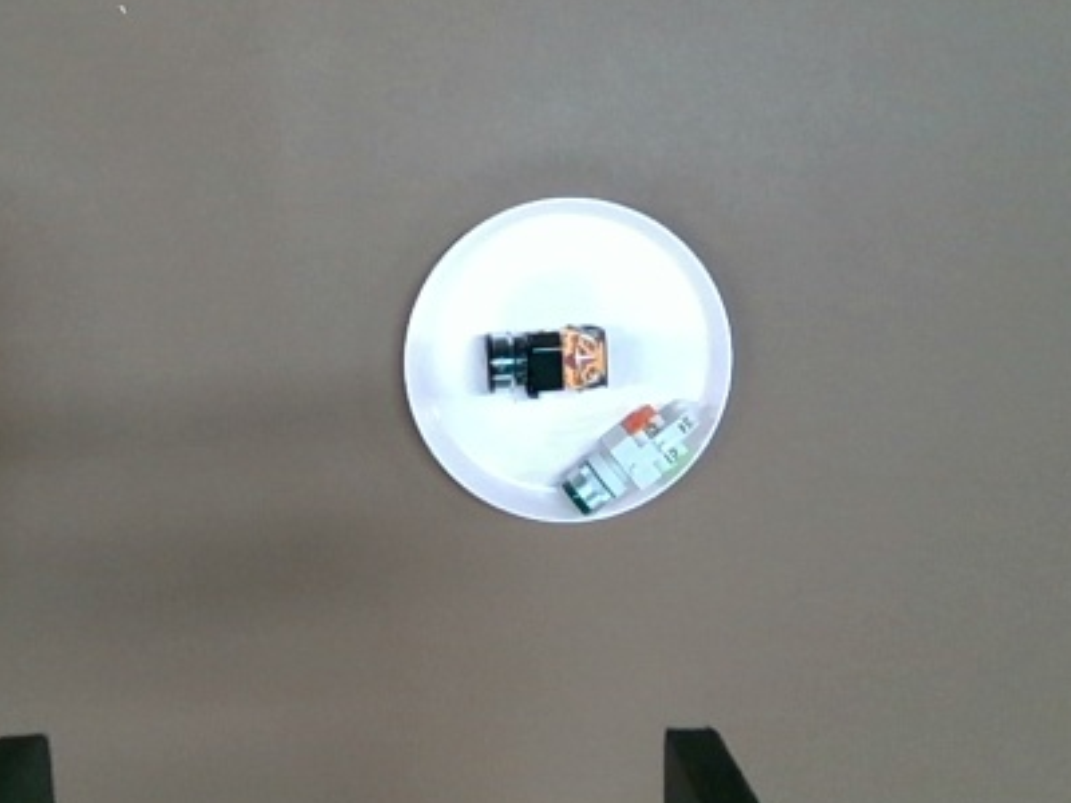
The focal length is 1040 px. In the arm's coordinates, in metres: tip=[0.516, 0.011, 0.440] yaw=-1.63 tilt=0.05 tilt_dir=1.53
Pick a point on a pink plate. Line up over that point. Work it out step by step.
Pink plate: at (475, 421)
Where the gripper would land: (439, 388)
Error right in the image ≈ 0.021 m
Error up in the image ≈ -0.020 m
Image right, in the arm's axes = (cos(yaw), sin(yaw)) = (cos(-1.63), sin(-1.63)) = (-0.059, -0.998)
Image up, in the arm's axes = (-sin(yaw), cos(yaw)) = (0.998, -0.059)
Move = error right * image right + error up * image up = 0.021 * (-0.059, -0.998) + (-0.020) * (0.998, -0.059) = (-0.021, -0.020) m
New position = tip + move = (0.516, 0.011) + (-0.021, -0.020) = (0.495, -0.009) m
Length of the move = sqrt((-0.021)^2 + (-0.020)^2) = 0.029 m
Already lined up (within 0.02 m)? 0.029 >= 0.02, so no
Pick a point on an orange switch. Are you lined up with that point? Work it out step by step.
Orange switch: at (544, 360)
Where the gripper would land: (439, 388)
Error right in the image ≈ 0.059 m
Error up in the image ≈ 0.019 m
Image right, in the arm's axes = (cos(yaw), sin(yaw)) = (cos(-1.63), sin(-1.63)) = (-0.059, -0.998)
Image up, in the arm's axes = (-sin(yaw), cos(yaw)) = (0.998, -0.059)
Move = error right * image right + error up * image up = 0.059 * (-0.059, -0.998) + 0.019 * (0.998, -0.059) = (0.015, -0.060) m
New position = tip + move = (0.516, 0.011) + (0.015, -0.060) = (0.531, -0.049) m
Length of the move = sqrt(0.015^2 + (-0.060)^2) = 0.062 m
Lined up (within 0.02 m)? 0.062 >= 0.02, so no
